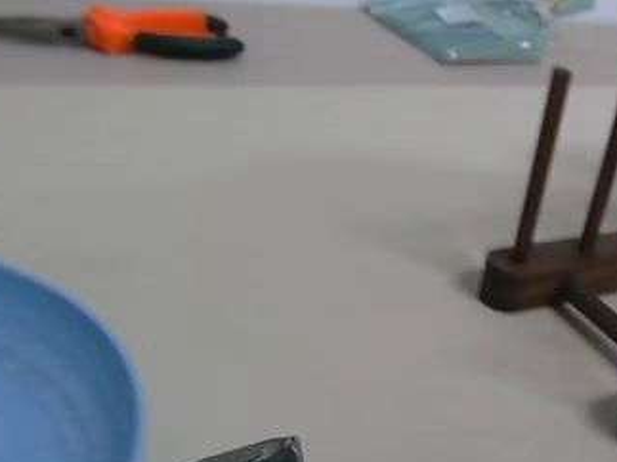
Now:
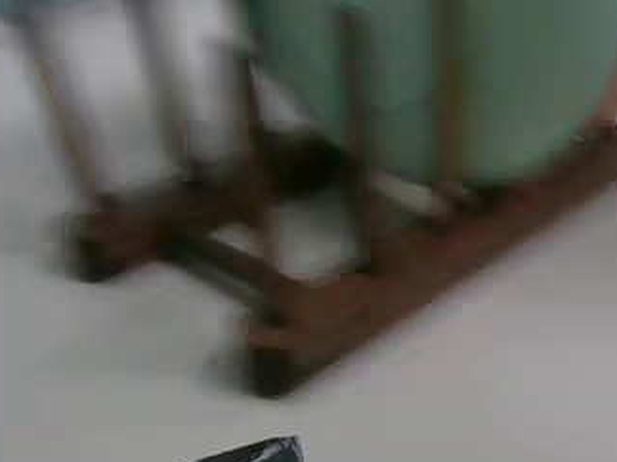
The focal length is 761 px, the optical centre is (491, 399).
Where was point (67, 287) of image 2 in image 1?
[476, 306]
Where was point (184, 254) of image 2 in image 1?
[569, 307]
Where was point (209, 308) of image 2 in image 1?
[586, 359]
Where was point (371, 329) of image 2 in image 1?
out of view
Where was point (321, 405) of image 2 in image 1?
out of view
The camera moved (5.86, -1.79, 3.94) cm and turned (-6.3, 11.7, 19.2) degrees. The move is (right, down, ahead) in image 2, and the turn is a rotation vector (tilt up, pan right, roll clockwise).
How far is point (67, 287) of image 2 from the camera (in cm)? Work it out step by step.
Match in image 1: (476, 306)
Lens distortion: small
With the camera's turn undone = (476, 306) rotated by (6.3, -11.7, -19.2) degrees = (273, 254)
Shift in x = 273 - 67 = 206 px
Pixels from centre = 273 - 491 = -218 px
Depth = (focal length × move right - pixels from centre × move ahead) / shift = (761 × 5.86 - (-218) × 3.94) / 206 = (4459.46 - (-858.92)) / 206 = 5318.38 / 206 = 25.8 cm
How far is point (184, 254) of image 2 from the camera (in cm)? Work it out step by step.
Match in image 1: (569, 307)
Lens distortion: small
With the camera's turn undone = (569, 307) rotated by (6.3, -11.7, -19.2) degrees = (366, 226)
Shift in x = 366 - 184 = 182 px
Pixels from centre = 366 - 491 = -125 px
Depth = (focal length × move right - pixels from centre × move ahead) / shift = (761 × 5.86 - (-125) × 3.94) / 182 = (4459.46 - (-492.5)) / 182 = 4951.96 / 182 = 27.2 cm
